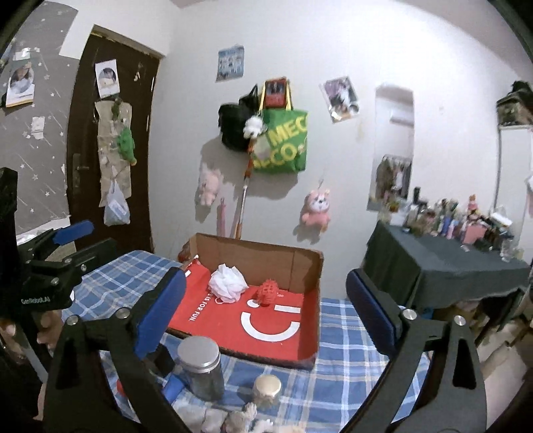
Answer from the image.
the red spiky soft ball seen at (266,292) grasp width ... 5.4 centimetres
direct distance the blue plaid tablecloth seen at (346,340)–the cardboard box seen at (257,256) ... 31.7 centimetres
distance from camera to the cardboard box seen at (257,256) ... 54.5 centimetres
